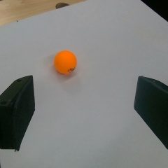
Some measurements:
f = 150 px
Question: What distance separates the round orange ball seen at column 66, row 62 from the camera? (Unit: mm)
Answer: 251

Question: Find the distance between the point at column 73, row 96 and the camera. (Unit: mm)
Answer: 260

Question: Distance of the point at column 47, row 157 from the lens? (Unit: mm)
Answer: 201

Question: what is distance of the point at column 122, row 42 to the camera
(Unit: mm)
Answer: 370

Question: Estimate the distance between the camera and the point at column 32, row 47. (Unit: mm)
Answer: 283

Question: Distance of the point at column 99, row 68 from the lens? (Unit: mm)
Answer: 308

